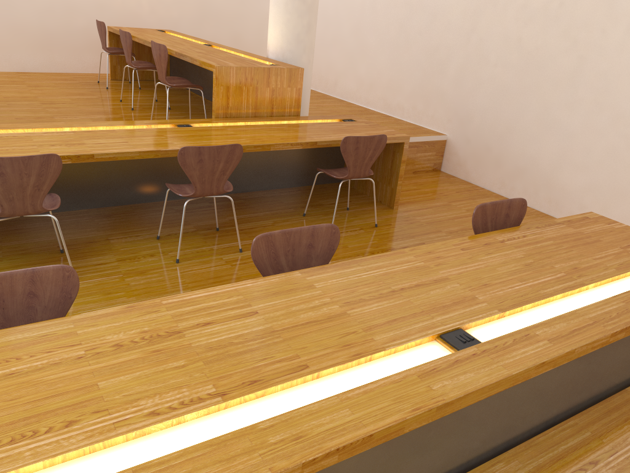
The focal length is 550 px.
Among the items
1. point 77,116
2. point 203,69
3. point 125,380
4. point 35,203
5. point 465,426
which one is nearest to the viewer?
point 125,380

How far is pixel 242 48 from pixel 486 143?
13.8ft

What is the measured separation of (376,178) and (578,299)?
8.84 feet

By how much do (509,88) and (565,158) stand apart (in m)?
0.83

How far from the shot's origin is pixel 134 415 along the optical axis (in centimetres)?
121

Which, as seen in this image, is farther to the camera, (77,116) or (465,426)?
(77,116)

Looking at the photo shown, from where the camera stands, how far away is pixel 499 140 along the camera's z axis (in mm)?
5018

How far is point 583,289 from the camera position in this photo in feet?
6.73

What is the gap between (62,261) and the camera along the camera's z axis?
3.09 m

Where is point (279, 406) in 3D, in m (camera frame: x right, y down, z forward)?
(-0.09, 0.41, 1.32)

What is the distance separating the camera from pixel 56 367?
1.33m

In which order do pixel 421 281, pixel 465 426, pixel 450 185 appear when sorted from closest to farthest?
pixel 465 426
pixel 421 281
pixel 450 185

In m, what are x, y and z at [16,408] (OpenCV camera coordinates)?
(-0.66, 0.38, 1.20)

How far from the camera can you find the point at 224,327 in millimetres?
1565

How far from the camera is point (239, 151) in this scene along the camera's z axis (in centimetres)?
315

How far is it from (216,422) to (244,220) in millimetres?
2733

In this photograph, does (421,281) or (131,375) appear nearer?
(131,375)

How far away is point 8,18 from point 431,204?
5244 millimetres

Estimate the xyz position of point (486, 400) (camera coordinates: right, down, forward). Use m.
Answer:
(0.47, 0.45, 1.49)

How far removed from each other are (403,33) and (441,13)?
1.83 feet

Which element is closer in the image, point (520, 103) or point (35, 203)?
point (35, 203)

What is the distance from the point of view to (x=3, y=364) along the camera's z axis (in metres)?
1.32

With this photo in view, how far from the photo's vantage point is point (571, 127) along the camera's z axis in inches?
174
